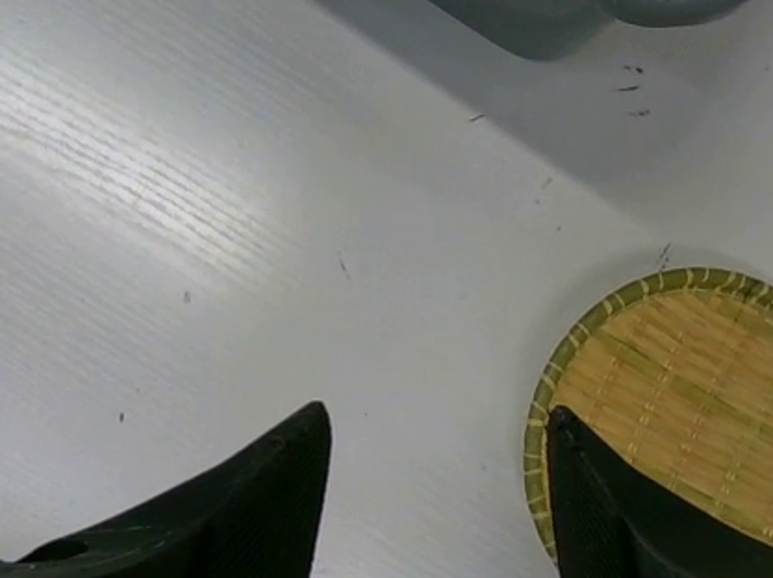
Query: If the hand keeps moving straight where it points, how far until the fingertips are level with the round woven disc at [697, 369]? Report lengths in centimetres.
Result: Estimated 13 cm.
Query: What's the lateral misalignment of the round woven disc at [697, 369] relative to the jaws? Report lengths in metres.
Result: 0.12 m right to line up with the round woven disc at [697, 369].
